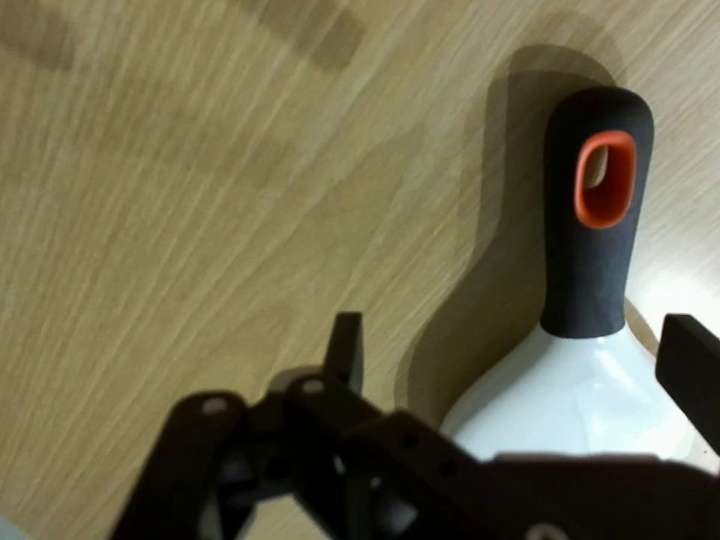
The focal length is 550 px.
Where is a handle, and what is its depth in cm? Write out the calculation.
Pixel: (602, 117)
Opposite edges: (544, 211), (639, 213)
Size in pixels = √((639 - 544)² + (213 - 211)²) = 95 px
Real size ≈ 3.3 cm
Depth = focal length × real size / size in pixels = 550 × 3.3 / 95 = 19.1 cm
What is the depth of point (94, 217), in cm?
23.9
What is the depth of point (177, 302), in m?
0.27
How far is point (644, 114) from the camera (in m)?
0.18
